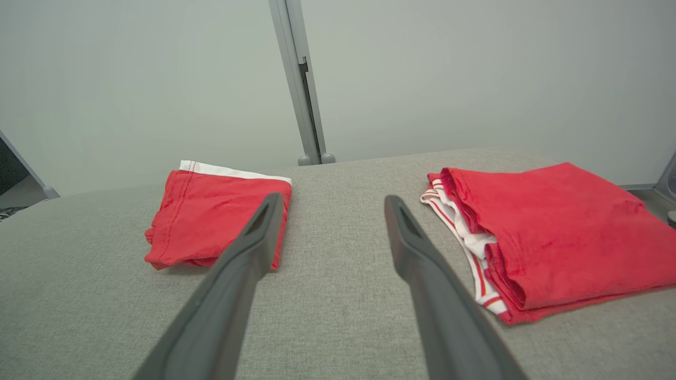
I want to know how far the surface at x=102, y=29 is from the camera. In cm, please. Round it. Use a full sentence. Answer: In camera coordinates, the surface at x=102, y=29 has a depth of 60 cm.
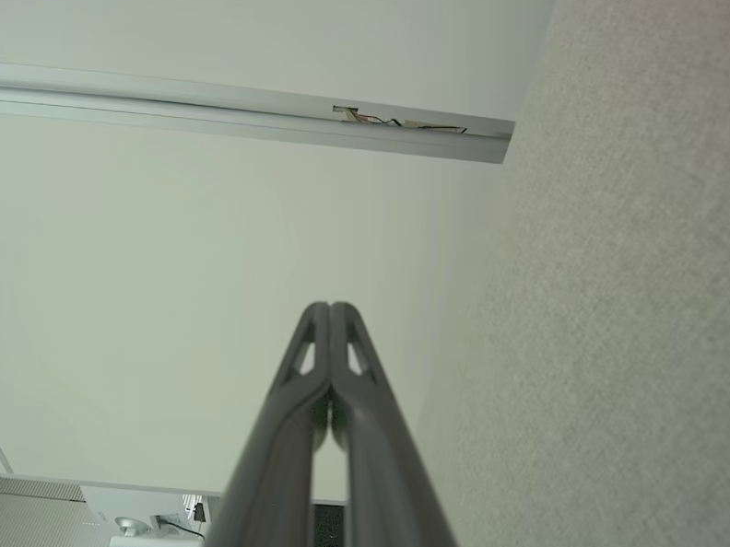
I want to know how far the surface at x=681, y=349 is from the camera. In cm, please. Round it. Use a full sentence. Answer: In camera coordinates, the surface at x=681, y=349 has a depth of 17 cm.
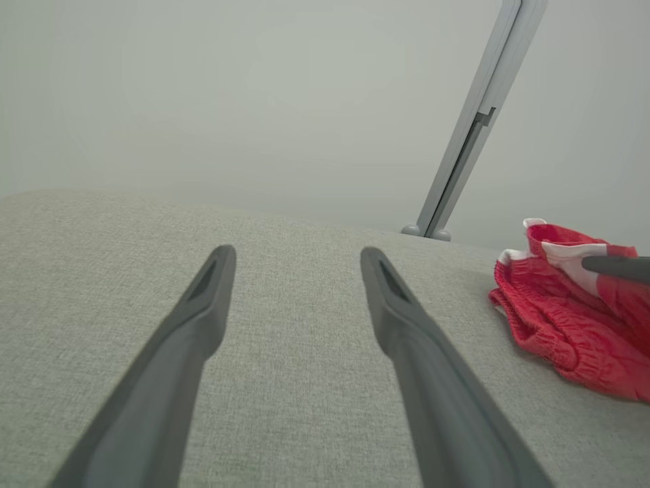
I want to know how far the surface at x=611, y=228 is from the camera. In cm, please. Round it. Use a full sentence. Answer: In camera coordinates, the surface at x=611, y=228 has a depth of 75 cm.
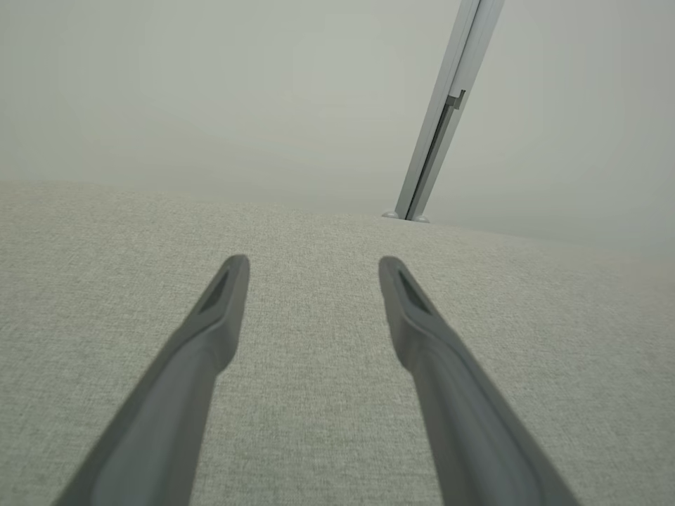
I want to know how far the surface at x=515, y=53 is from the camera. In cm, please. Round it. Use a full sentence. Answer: In camera coordinates, the surface at x=515, y=53 has a depth of 60 cm.
